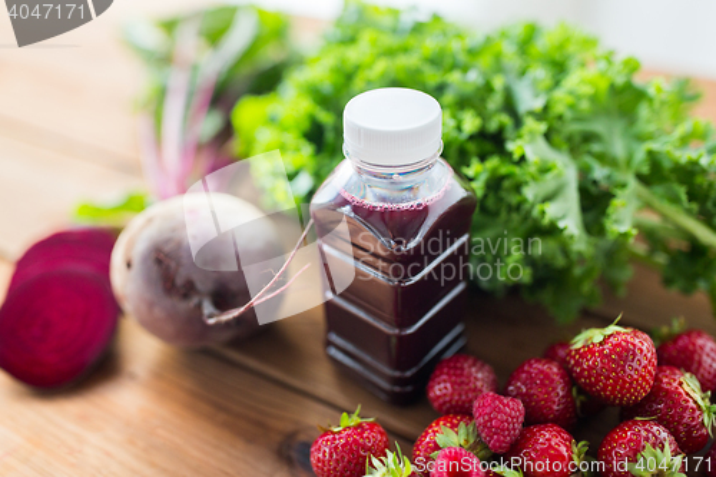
Judging from the image, how far is the white bottle cap at <393, 126> from the halved beetroot at <66, 254>? [mm] Answer in JSON. -> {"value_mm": 204}
Which is closer to where the photo was taken from, the white bottle cap at <393, 126> or the halved beetroot at <66, 254>? Answer in JSON. -> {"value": "white bottle cap"}
is the red strawberry at <613, 364> over 10 mm wide
Answer in JSON. -> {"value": true}
Let me know whether the whole beetroot at <176, 270> exceeds 46 mm in width. Answer in JSON. -> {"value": true}
From this photo, how wide is the white bottle cap at <393, 126>? [mm] Answer in JSON. -> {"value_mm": 36}
